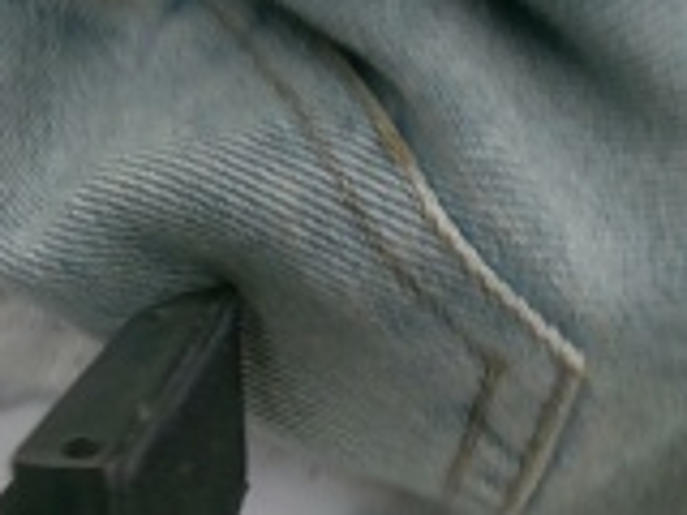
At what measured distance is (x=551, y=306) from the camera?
0.088m

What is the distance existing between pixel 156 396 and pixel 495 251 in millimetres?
34

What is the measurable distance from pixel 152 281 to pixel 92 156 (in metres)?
0.013

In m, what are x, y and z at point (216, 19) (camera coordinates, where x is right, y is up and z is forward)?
(-0.012, 0.023, 0.094)

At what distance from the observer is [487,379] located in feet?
0.287

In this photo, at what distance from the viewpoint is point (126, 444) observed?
0.068 metres

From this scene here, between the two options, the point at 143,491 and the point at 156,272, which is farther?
the point at 156,272

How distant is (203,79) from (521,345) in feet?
0.129

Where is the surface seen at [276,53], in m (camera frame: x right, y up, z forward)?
(-0.006, 0.019, 0.089)

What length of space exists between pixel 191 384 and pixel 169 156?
21 mm

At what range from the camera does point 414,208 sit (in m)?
0.087

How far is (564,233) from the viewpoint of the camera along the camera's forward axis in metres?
0.084

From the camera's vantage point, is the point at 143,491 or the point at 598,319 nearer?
the point at 143,491

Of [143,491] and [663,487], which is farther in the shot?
[663,487]

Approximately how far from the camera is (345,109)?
3.68 inches

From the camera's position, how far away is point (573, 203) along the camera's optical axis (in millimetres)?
85

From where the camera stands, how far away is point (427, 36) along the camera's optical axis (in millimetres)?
85

